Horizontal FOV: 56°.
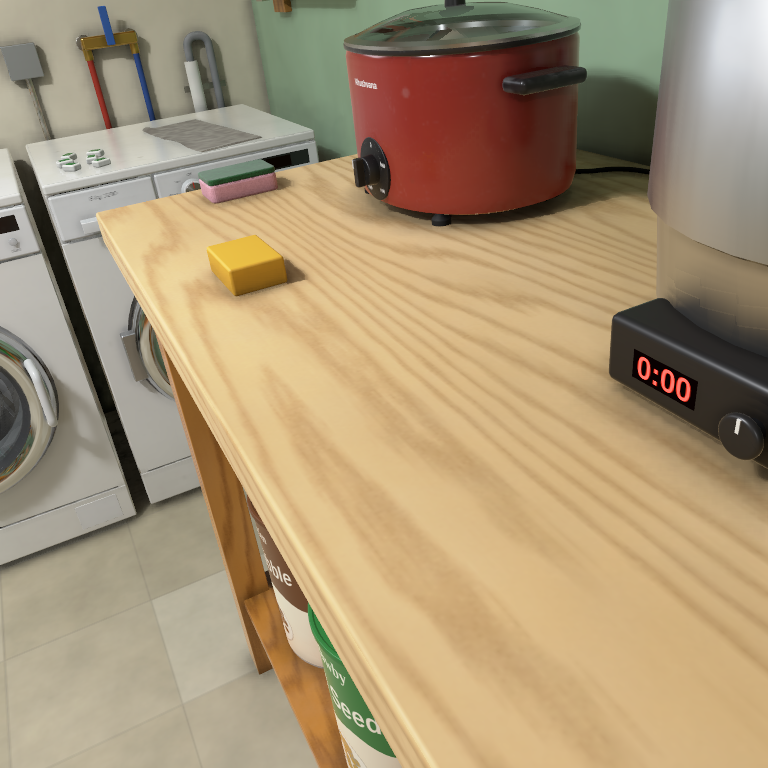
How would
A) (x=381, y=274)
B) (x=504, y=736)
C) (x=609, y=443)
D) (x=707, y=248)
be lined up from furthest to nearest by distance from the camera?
(x=381, y=274) → (x=609, y=443) → (x=707, y=248) → (x=504, y=736)

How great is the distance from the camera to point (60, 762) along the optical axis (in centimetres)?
130.0

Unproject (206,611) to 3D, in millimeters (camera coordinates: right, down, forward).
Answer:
(-384, 492, 1572)

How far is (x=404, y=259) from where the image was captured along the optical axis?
0.729 m

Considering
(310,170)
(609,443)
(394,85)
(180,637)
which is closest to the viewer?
(609,443)

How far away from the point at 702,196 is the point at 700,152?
0.023 m

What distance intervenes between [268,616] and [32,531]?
79.6 centimetres

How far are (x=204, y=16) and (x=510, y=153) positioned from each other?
1.599 m

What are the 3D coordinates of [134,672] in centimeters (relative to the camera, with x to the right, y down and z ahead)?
(-49.9, 57.7, 145.3)

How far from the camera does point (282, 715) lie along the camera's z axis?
52.55 inches

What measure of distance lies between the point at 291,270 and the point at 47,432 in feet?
3.671

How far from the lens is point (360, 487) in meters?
0.423

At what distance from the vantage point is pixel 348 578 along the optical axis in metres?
0.362

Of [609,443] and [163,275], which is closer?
[609,443]

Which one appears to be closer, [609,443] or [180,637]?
[609,443]

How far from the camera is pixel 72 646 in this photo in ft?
5.012

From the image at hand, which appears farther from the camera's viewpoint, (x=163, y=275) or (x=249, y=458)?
(x=163, y=275)

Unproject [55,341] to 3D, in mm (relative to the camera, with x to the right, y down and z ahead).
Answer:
(-717, -93, 1585)

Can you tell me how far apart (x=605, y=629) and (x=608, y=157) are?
79.8cm

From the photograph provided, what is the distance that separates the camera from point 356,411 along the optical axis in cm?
49.5

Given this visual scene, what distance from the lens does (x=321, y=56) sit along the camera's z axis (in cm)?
172.9

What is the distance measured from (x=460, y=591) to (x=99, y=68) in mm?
2014

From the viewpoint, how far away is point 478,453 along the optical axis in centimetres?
44.0
